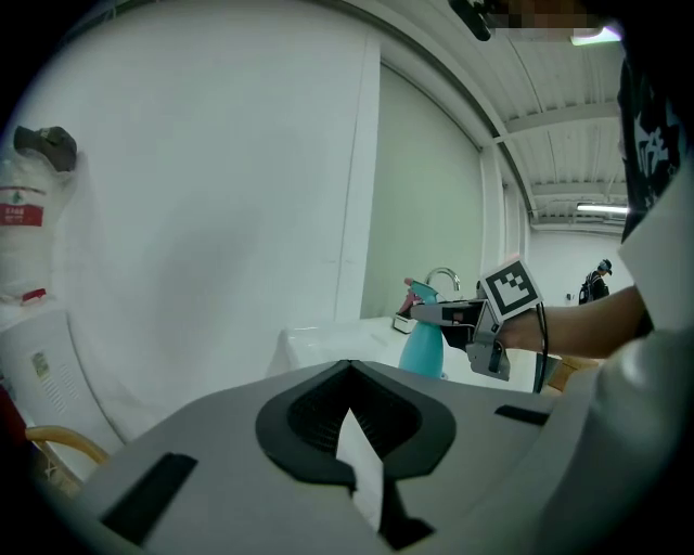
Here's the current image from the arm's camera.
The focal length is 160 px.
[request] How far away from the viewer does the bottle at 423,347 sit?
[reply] 250 millimeters
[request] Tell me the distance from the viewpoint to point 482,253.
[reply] 1449 millimeters
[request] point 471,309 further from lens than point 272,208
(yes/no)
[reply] no
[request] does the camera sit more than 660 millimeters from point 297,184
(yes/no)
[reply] no
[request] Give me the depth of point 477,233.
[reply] 1353 millimeters
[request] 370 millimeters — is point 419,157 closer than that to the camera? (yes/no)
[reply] no
